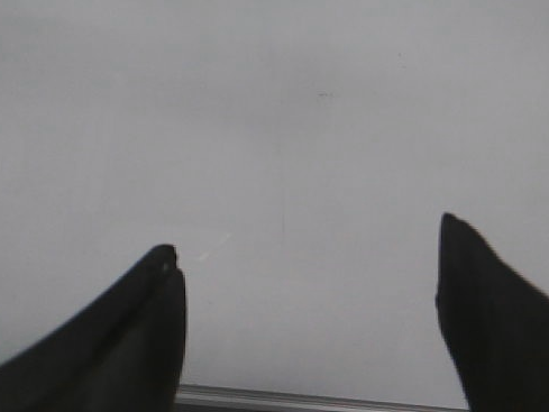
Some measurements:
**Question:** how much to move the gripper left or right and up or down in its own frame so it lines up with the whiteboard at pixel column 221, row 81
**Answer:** 5.8 cm left and 2.4 cm down

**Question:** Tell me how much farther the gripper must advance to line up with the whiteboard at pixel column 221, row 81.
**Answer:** approx. 24.4 cm

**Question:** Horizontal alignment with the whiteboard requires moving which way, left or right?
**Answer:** left

